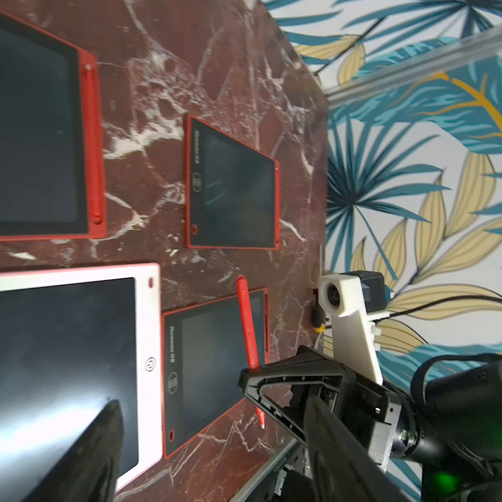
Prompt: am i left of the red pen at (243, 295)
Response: yep

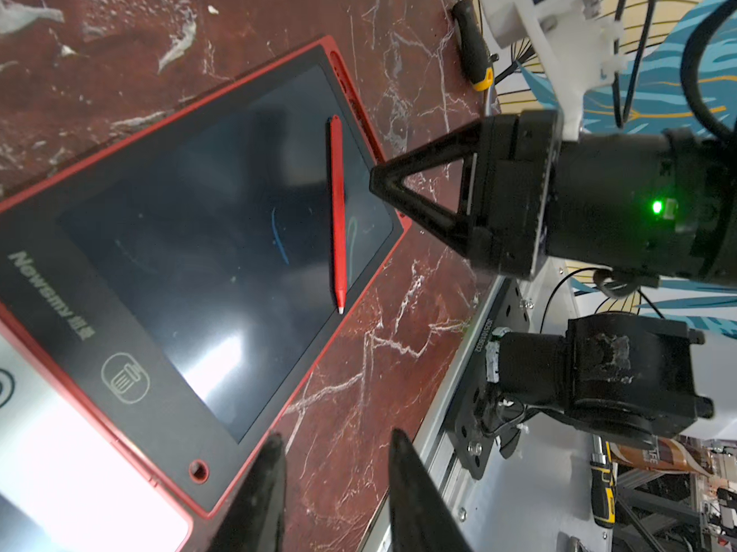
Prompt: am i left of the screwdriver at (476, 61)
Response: yep

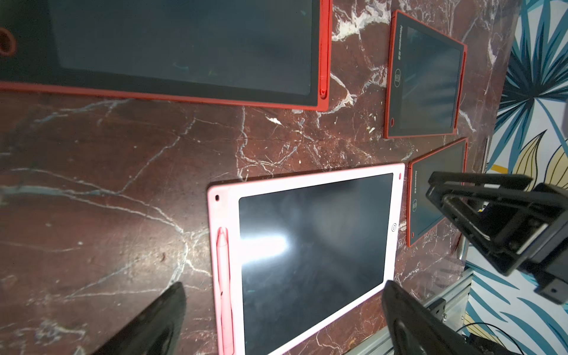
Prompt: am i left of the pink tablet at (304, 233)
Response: yep

